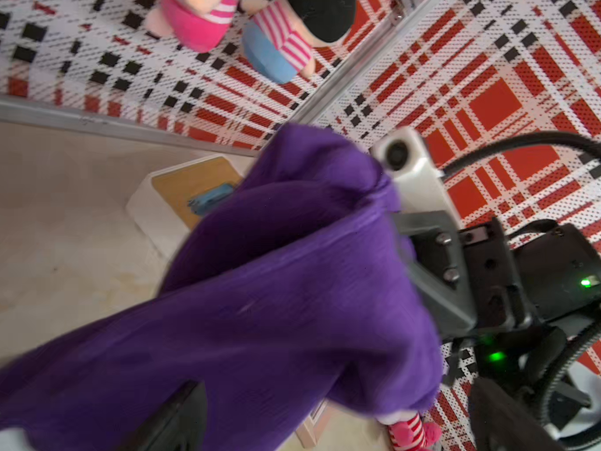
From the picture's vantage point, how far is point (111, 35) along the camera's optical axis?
1.361 ft

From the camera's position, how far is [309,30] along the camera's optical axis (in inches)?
16.52

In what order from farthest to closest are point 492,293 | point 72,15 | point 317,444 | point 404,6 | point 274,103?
point 274,103
point 404,6
point 317,444
point 72,15
point 492,293

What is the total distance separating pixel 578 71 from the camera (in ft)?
1.594

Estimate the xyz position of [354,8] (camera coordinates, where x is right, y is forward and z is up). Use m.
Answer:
(0.080, 0.422, 0.295)

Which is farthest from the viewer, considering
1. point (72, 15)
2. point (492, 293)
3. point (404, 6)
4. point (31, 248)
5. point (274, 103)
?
point (274, 103)

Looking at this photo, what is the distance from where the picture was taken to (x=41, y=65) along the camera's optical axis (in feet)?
1.339

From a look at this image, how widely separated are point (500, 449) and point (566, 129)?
2.178ft

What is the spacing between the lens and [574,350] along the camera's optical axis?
155mm

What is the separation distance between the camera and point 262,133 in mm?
752

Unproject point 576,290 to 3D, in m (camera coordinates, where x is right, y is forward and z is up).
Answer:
(0.163, 0.156, -0.036)

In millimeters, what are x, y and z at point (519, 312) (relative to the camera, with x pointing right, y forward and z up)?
(116, 143, -43)

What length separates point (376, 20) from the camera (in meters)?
0.615

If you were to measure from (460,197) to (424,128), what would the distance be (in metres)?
0.166

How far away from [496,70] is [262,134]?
533 mm

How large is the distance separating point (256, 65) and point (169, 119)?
0.716 feet

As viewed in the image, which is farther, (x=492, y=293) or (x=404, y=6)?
(x=404, y=6)

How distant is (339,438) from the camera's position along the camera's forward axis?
0.476 m

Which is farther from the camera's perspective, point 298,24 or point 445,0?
point 445,0

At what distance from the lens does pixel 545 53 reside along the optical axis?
50.7 cm

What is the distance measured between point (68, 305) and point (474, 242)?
37.9 centimetres

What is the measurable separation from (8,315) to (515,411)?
0.383 metres

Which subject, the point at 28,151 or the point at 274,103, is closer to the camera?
the point at 28,151
